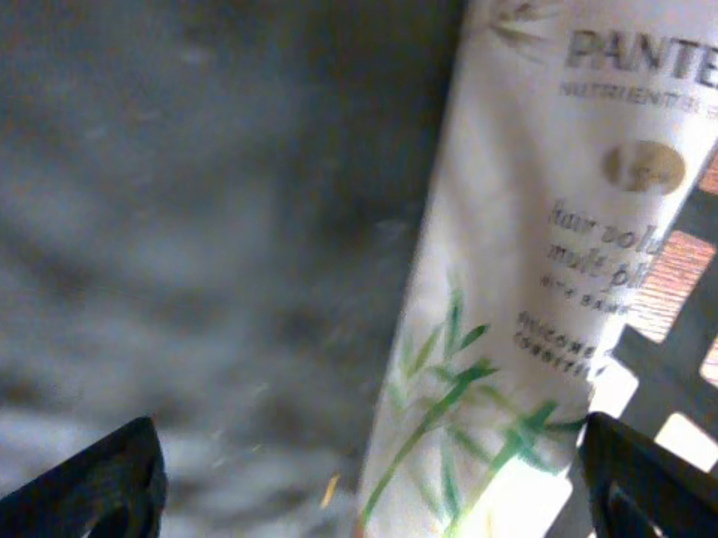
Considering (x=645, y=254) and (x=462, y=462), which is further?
(x=462, y=462)

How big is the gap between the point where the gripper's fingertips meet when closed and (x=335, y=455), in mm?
61

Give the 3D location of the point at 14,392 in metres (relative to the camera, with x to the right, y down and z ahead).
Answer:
(-0.089, 0.032, 0.127)

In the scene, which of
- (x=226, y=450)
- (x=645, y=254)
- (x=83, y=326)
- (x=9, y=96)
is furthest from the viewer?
(x=226, y=450)

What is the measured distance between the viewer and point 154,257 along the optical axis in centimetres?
11.8

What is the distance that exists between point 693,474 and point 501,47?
0.077 m

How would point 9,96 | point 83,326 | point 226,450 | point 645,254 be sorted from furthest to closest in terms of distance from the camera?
1. point 226,450
2. point 83,326
3. point 9,96
4. point 645,254

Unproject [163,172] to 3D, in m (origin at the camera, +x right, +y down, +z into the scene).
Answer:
(-0.044, -0.022, 0.110)

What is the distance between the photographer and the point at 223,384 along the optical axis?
135 millimetres

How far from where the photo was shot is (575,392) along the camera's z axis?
0.294 ft

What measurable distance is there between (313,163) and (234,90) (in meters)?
0.023

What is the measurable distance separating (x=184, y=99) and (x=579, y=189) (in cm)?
8.2

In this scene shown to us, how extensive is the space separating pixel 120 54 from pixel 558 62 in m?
0.085

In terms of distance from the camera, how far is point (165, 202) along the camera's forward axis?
11.3cm

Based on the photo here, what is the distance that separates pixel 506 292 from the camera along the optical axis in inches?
3.77

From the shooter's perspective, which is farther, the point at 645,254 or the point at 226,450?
the point at 226,450

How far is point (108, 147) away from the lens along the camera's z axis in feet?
0.349

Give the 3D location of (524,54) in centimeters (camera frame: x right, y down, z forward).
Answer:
(3.0, -3.9, 8.6)

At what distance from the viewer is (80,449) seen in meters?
0.138

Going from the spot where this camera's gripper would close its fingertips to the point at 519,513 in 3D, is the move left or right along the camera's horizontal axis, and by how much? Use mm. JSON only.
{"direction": "right", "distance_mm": 31}

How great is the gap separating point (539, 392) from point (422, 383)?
0.099 feet

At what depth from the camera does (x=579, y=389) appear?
0.090m

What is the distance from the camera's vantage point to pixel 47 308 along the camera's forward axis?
119 mm

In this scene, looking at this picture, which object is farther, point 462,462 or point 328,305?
point 328,305

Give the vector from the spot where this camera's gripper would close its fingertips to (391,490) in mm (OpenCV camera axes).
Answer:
(6, 21, 24)

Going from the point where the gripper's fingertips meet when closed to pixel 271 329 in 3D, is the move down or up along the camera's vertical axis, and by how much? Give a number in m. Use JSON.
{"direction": "up", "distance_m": 0.018}

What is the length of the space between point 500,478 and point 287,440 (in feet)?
0.228
